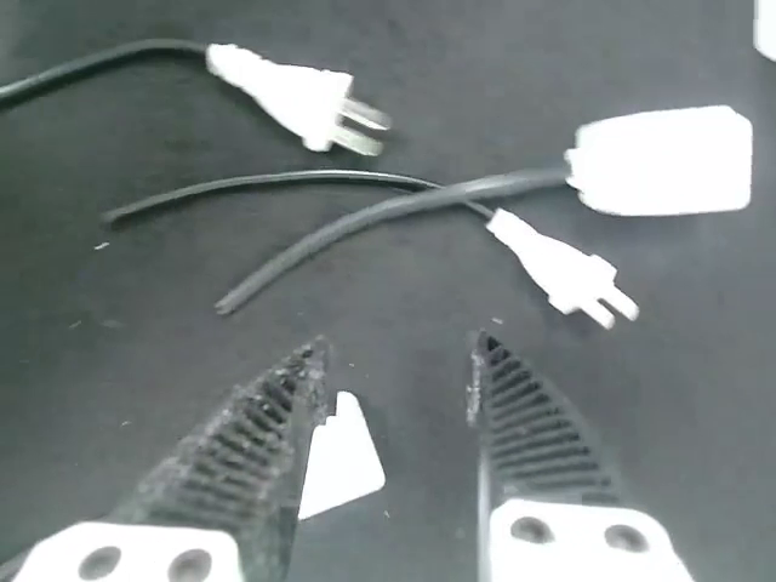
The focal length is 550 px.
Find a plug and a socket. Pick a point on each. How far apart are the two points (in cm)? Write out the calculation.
Plug: pixel (560, 273), depth: about 18.4 cm
Socket: pixel (661, 161), depth: about 17.9 cm
Gap across the image: about 4.8 cm
Depth gap = 18.4 - 17.9 = 0.5 cm
Straight-line distance = sqrt(gap across the image^2 + depth gap^2) = sqrt(4.8^2 + 0.5^2) = 4.8 cm
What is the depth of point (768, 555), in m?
0.238
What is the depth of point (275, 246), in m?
0.182
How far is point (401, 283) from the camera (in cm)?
19.1
